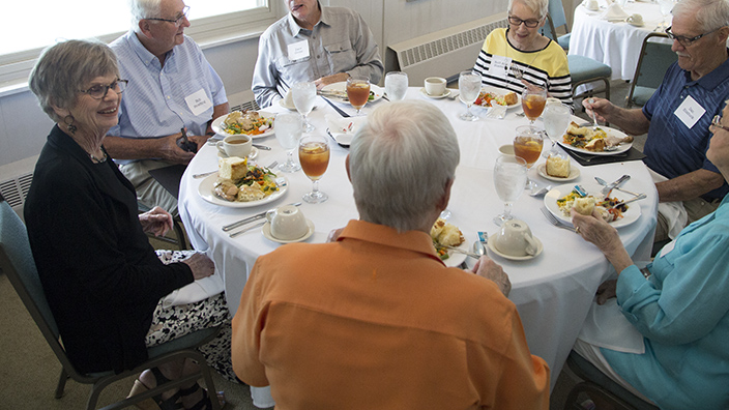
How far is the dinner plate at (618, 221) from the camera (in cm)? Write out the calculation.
Opposite edges: (543, 201), (640, 209)
Real size ≈ 30.0 cm
Size in pixels = √((640 - 543)² + (209 - 201)²) = 97 px
Focal length ≈ 570 px
Distance from the camera = focal length × real size / size in pixels = 570 × 30.0 / 97 = 176.3 cm
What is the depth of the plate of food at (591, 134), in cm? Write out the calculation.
Opposite edges: (565, 130), (629, 149)
Real size ≈ 25.8 cm
Size in pixels = √((629 - 565)² + (149 - 130)²) = 67 px
Distance from the camera = focal length × real size / size in pixels = 570 × 25.8 / 67 = 219.5 cm
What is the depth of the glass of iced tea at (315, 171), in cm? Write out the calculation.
Opposite edges: (314, 134), (314, 203)
Real size ≈ 20.7 cm
Size in pixels = 203 - 134 = 69 px
Distance from the camera = focal length × real size / size in pixels = 570 × 20.7 / 69 = 171.0 cm
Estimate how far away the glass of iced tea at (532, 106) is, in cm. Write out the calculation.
Opposite edges: (532, 84), (532, 124)
Real size ≈ 15.4 cm
Size in pixels = 124 - 84 = 40 px
Distance from the camera = focal length × real size / size in pixels = 570 × 15.4 / 40 = 219.4 cm
